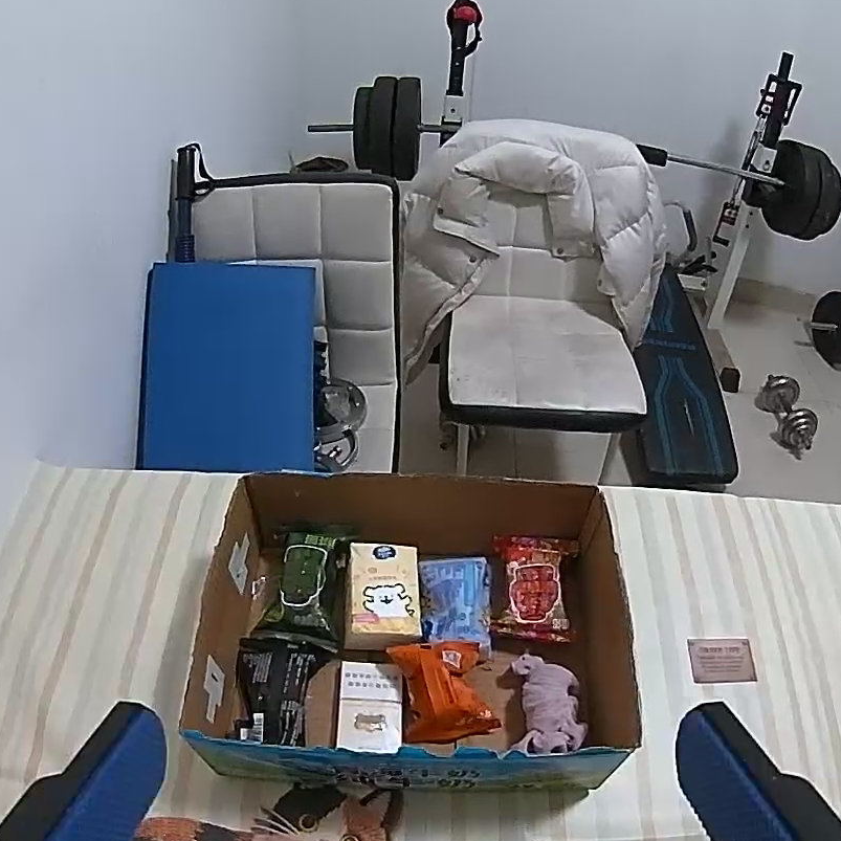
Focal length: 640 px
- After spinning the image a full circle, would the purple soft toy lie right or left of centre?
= right
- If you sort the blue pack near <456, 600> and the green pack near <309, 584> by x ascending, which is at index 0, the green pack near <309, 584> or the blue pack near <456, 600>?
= the green pack
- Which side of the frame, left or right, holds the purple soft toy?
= right
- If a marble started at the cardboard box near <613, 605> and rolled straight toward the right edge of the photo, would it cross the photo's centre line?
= no
